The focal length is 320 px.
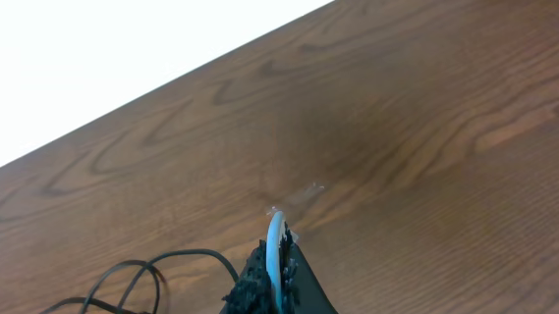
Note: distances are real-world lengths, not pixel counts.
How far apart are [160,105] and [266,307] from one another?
0.545m

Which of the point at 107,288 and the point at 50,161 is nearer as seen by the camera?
the point at 107,288

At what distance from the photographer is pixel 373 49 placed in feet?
1.625

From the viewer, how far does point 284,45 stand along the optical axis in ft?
1.783

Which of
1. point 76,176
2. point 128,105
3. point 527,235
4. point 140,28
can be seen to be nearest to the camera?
point 527,235

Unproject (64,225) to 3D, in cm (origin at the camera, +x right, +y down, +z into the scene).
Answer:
(-34.0, 10.8, 48.8)

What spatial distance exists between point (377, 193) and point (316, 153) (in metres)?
0.097

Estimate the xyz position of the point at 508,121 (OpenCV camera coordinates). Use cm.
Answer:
(28.2, -4.4, 39.9)

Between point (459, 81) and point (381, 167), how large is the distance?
0.164m

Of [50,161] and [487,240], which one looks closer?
[487,240]

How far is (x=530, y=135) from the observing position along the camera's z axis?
38.5 centimetres

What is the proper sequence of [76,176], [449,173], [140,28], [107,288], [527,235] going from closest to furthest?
[527,235] → [449,173] → [107,288] → [140,28] → [76,176]

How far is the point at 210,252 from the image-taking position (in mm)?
413

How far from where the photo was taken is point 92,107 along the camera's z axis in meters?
0.556

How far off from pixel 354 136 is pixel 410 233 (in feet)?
0.468

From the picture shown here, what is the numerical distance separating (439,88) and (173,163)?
40.0cm

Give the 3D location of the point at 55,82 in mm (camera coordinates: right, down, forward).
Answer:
(-357, -118, 492)

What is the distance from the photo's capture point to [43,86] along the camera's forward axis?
1.604 ft

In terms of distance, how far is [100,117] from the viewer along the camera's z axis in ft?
1.890

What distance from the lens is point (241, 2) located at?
503 millimetres

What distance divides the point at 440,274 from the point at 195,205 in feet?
1.033

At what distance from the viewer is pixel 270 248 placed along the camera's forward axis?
0.084 meters

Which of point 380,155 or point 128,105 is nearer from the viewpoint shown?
point 380,155
